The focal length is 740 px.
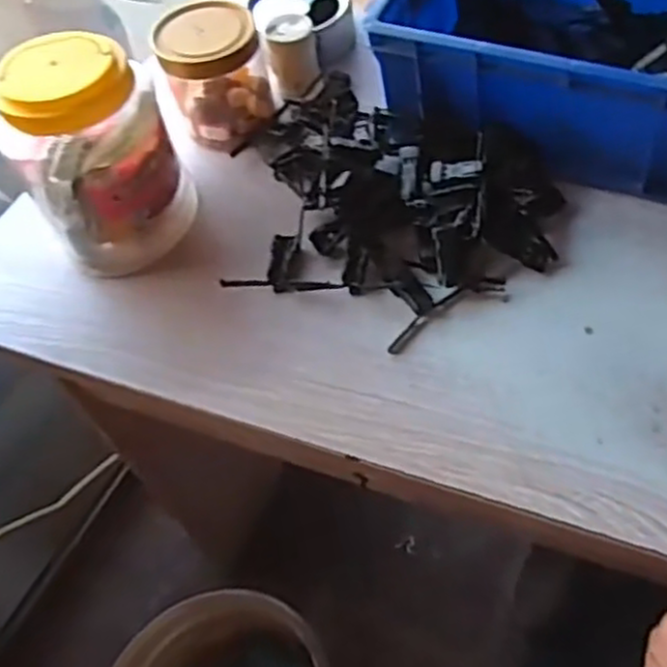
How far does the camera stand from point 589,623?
2.033 feet

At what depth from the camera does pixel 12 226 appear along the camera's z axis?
2.156 ft

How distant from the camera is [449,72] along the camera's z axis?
0.552 meters

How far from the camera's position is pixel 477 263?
557 millimetres

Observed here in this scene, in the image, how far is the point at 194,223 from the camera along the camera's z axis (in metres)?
0.633

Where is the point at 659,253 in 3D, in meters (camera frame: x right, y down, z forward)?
(0.254, -0.061, 0.540)

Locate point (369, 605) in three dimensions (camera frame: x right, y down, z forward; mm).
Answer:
(68, 398, 1224)

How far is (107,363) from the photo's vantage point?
0.583 metres

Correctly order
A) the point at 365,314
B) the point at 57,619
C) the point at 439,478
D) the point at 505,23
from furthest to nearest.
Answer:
the point at 57,619 > the point at 505,23 > the point at 365,314 > the point at 439,478

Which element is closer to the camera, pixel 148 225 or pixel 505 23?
pixel 148 225

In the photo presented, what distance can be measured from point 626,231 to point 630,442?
172 mm

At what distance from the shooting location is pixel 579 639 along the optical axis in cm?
62.2

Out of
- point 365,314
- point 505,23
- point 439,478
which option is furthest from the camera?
point 505,23

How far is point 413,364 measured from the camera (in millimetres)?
542

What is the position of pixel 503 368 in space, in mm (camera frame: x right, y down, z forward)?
(124, 23, 529)

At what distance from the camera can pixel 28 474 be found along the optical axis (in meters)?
1.368

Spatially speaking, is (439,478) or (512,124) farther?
(512,124)

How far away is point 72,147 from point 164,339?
0.510ft

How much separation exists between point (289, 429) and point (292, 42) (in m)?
0.349

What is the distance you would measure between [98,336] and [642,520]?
0.406 metres

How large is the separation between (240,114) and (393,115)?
148 mm

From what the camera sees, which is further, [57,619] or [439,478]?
[57,619]

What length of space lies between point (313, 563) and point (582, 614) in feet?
2.110
